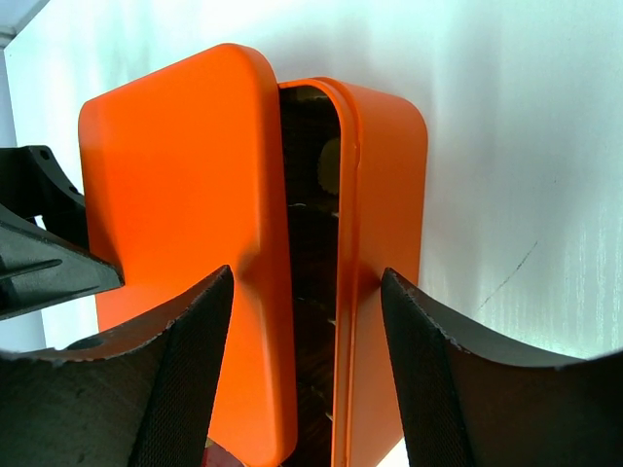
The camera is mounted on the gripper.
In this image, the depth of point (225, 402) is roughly 17 centimeters.
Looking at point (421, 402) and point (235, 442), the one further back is point (235, 442).
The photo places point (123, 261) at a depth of 23 centimeters.
